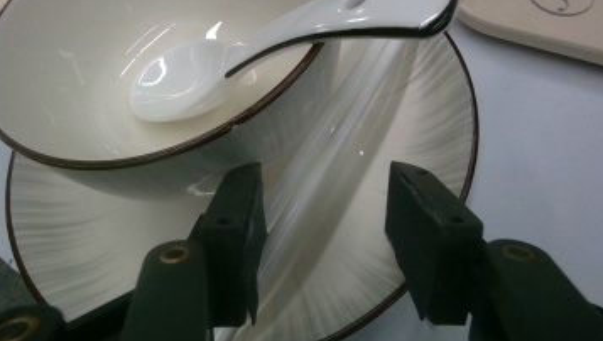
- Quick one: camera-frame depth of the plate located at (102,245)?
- 14.5 cm
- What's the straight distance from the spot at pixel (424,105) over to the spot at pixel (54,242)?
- 15.4 cm
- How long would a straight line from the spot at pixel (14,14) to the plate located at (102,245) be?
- 8.9 cm
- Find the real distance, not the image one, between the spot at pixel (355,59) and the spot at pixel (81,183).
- 12.5 cm
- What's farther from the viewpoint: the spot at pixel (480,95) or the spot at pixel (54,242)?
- The spot at pixel (480,95)
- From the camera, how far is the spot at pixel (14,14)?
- 12.3 cm
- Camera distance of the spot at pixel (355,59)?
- 17.1 cm
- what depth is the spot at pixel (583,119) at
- 15.5 cm
